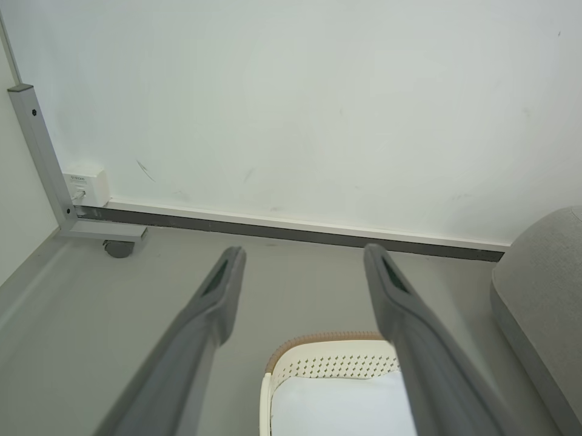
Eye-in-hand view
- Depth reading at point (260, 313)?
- 629 mm
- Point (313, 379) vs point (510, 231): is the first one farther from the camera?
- no
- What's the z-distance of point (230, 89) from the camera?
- 637 mm
